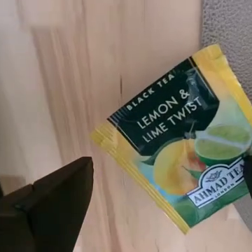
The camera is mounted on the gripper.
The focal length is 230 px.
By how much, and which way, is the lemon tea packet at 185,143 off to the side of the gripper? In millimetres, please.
Right: 5 millimeters

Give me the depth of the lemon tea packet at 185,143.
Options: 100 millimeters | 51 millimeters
100 millimeters

